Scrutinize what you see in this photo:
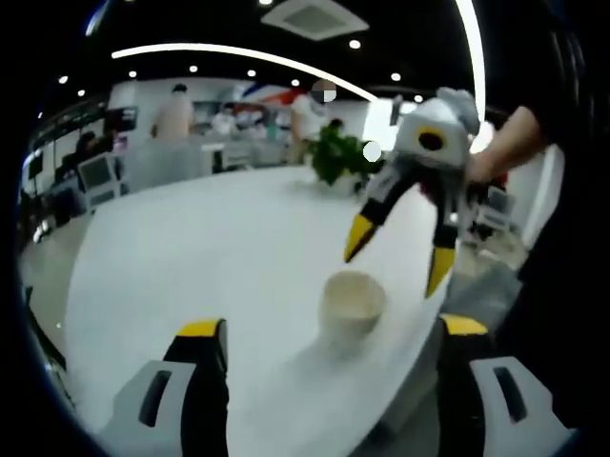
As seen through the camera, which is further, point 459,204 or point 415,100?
point 415,100

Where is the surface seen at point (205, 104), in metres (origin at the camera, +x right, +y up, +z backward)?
(-2.817, 3.043, -3.386)

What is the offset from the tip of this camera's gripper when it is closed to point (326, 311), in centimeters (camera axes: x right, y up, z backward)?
(0.3, -3.2, -8.1)

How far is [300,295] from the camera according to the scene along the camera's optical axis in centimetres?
34.8

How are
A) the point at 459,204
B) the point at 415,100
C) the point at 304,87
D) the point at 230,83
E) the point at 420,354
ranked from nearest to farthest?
the point at 459,204, the point at 420,354, the point at 230,83, the point at 415,100, the point at 304,87

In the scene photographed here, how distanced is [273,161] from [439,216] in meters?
3.01

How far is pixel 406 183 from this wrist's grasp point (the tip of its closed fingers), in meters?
0.16

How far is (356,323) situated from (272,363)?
0.440 feet

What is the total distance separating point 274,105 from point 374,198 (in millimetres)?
5819

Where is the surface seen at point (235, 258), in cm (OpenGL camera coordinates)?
(-19.5, -5.2, -40.7)

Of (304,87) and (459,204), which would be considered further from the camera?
(304,87)

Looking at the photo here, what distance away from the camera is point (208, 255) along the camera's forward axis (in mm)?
395

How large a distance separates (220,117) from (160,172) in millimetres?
4236

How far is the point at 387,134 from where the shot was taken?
16.460 feet

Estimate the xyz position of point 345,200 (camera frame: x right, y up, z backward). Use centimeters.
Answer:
(8.5, 14.6, -86.6)

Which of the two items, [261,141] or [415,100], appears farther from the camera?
[415,100]

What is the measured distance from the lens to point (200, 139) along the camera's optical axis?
89.8 centimetres

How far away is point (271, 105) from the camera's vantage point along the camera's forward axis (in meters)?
4.54

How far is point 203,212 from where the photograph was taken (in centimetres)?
57.4

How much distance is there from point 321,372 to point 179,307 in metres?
0.25

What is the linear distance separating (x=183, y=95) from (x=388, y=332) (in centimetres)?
267.4

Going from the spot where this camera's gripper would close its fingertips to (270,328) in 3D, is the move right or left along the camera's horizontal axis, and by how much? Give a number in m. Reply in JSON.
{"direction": "left", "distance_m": 0.081}

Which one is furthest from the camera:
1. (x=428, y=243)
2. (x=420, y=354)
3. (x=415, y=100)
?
(x=415, y=100)

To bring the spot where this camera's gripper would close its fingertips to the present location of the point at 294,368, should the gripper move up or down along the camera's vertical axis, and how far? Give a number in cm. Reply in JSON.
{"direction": "down", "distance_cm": 12.6}

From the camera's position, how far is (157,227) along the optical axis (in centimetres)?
45.2

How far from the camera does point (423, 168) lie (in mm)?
195

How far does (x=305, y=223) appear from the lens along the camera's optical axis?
60.9 cm
